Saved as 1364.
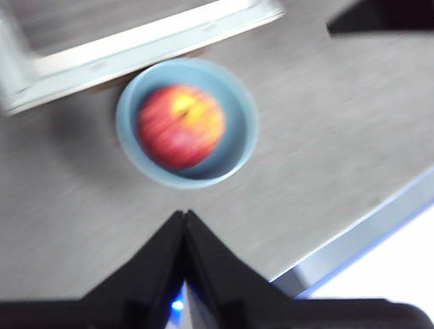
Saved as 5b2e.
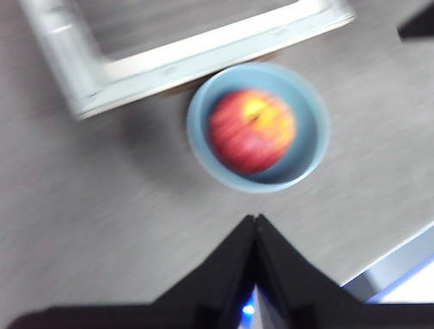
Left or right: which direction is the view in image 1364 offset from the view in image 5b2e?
right
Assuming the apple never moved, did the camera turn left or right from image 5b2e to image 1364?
right
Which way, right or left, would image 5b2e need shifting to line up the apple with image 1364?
left
